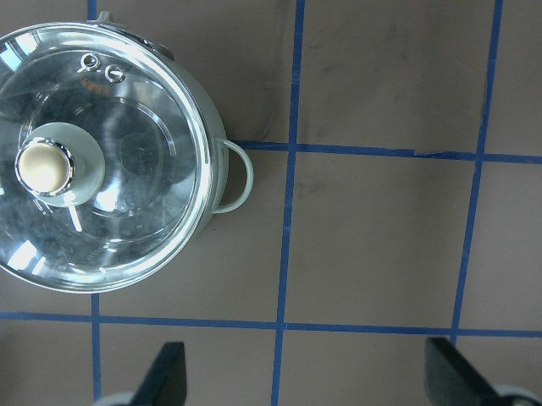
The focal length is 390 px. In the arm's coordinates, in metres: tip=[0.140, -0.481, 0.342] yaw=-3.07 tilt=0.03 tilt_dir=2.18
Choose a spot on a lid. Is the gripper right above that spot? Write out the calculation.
Lid: pixel (128, 195)
Going straight down, the gripper lands at: (279, 217)
Offset right in the image ~ -0.149 m
Offset up in the image ~ 0.041 m
Image right, in the arm's axes = (cos(yaw), sin(yaw)) = (cos(-3.07), sin(-3.07)) = (-0.997, -0.072)
Image up, in the arm's axes = (-sin(yaw), cos(yaw)) = (0.072, -0.997)
Move = offset right * image right + offset up * image up = -0.149 * (-0.997, -0.072) + 0.041 * (0.072, -0.997) = (0.152, -0.030) m
Goal = tip + move = (0.140, -0.481) + (0.152, -0.030) = (0.292, -0.511) m
Length of the move = sqrt(0.152**2 + (-0.030)**2) = 0.155 m
Lined up (within 0.02 m)? 0.155 >= 0.02, so no
